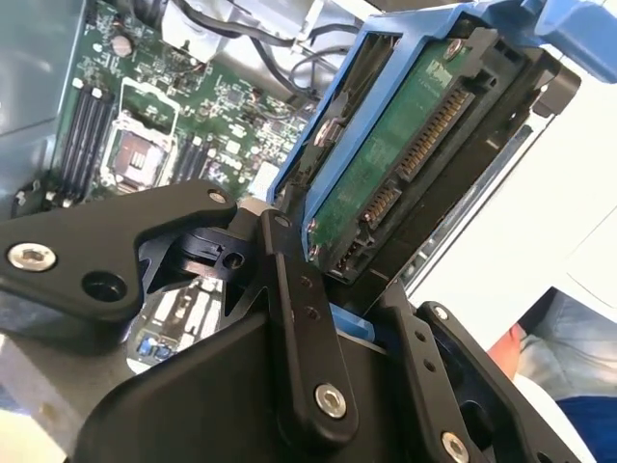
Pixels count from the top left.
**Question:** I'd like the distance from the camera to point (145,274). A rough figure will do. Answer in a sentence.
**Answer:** Point (145,274) is at a depth of 9 centimeters.

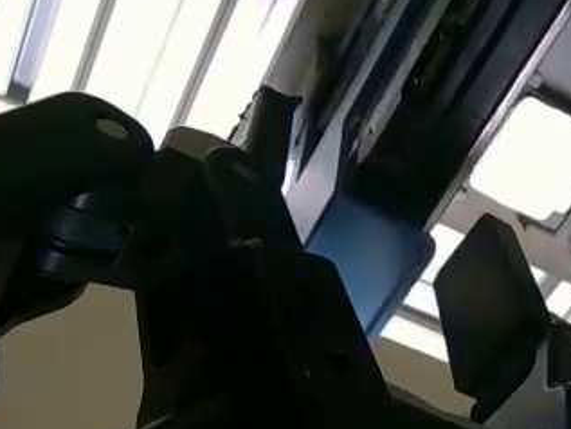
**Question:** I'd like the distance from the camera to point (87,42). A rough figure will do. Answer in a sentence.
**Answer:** Point (87,42) is at a depth of 28 centimeters.

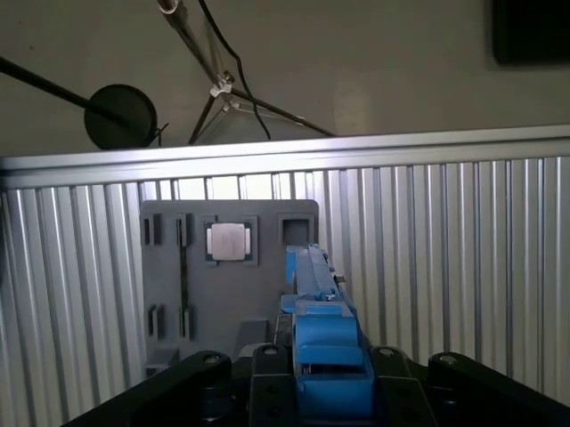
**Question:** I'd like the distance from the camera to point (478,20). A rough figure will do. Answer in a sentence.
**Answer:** Point (478,20) is at a depth of 123 centimeters.

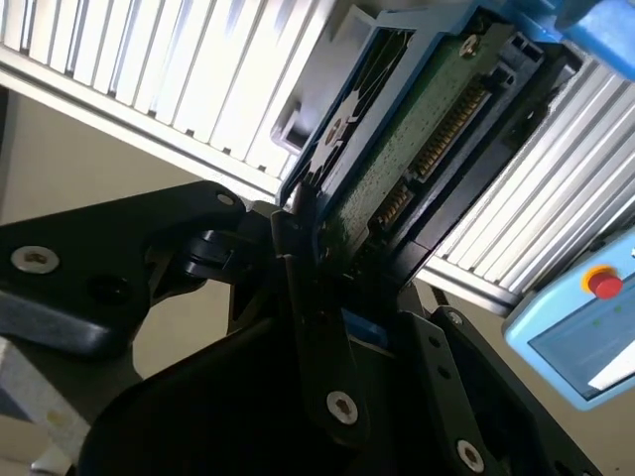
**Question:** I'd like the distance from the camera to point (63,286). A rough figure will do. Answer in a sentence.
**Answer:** Point (63,286) is at a depth of 6 centimeters.

